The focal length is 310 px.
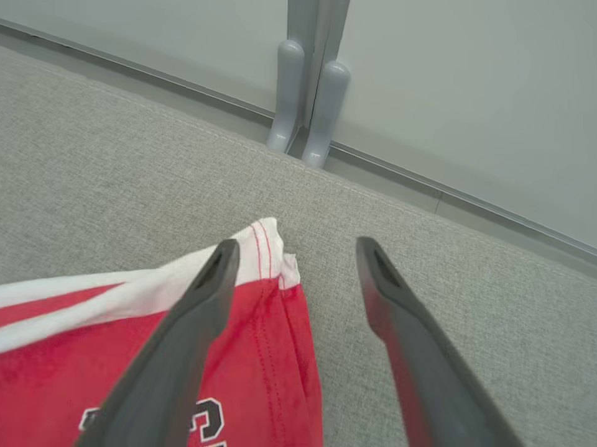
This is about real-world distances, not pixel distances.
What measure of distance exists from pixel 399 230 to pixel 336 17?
0.930 feet

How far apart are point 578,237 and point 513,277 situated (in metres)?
0.447

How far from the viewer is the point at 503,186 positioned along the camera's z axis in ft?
1.587

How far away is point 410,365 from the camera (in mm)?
69

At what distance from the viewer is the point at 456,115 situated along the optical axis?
1.333ft

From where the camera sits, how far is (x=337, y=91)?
44.0 centimetres

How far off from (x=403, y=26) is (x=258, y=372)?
0.366 meters

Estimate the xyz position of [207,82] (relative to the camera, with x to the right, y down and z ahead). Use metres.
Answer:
(-0.161, -0.250, 0.533)

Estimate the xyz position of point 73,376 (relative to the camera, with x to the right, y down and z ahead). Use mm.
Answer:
(-101, 69, 131)

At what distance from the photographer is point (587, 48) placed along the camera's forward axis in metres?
0.286

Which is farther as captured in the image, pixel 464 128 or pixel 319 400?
pixel 464 128

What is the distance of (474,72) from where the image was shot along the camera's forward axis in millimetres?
349

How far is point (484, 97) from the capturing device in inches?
14.61

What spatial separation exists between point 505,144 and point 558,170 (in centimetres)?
8.3

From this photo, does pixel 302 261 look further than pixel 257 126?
No

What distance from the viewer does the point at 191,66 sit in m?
0.511

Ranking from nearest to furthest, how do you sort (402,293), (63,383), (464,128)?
(402,293)
(63,383)
(464,128)

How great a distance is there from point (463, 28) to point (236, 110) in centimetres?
38.5

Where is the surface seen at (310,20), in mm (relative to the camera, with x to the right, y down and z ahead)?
(14, -247, 369)

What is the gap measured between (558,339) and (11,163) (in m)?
0.356

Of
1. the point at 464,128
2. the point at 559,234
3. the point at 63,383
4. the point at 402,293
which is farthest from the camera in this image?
the point at 559,234

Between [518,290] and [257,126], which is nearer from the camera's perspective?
[518,290]

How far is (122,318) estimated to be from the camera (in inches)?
5.87
